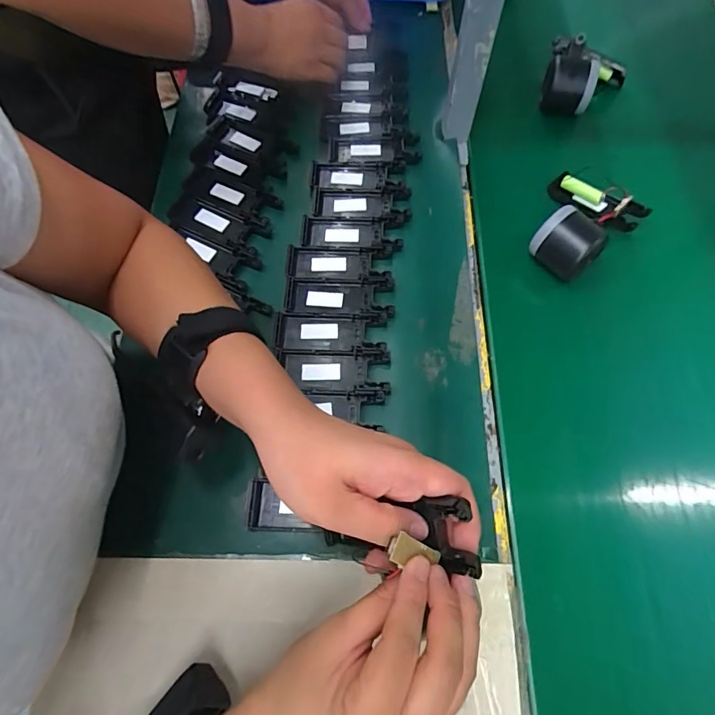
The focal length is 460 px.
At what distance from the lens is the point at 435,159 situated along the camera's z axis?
54.2 cm

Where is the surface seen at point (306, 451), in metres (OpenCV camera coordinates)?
(-0.026, 0.049, 0.239)

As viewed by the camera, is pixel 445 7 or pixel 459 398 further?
pixel 445 7

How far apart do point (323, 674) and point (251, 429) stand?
0.12 metres

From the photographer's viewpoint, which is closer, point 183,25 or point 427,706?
point 427,706

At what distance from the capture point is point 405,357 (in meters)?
0.42

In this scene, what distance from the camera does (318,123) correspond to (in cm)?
55.8

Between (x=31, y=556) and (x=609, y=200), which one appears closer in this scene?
(x=31, y=556)

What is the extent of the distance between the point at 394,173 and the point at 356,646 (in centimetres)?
45.3

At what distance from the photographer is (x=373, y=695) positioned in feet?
0.64

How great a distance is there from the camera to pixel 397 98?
0.57 meters

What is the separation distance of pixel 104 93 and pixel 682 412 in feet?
2.90

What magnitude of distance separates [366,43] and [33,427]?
0.62 meters

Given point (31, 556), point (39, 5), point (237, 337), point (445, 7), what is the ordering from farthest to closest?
point (445, 7) → point (39, 5) → point (237, 337) → point (31, 556)

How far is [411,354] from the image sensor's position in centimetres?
42.4

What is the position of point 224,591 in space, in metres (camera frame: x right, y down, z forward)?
(-0.101, 0.179, 0.353)

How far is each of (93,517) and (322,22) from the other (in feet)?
1.72

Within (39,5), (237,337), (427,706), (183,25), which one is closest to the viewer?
(427,706)

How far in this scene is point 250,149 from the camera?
542 mm

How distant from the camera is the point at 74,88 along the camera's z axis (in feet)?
1.66

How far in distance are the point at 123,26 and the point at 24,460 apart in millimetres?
364

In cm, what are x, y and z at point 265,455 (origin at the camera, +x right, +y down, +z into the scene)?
(-5.0, 5.3, 24.9)

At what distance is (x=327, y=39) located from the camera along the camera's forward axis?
1.654 feet
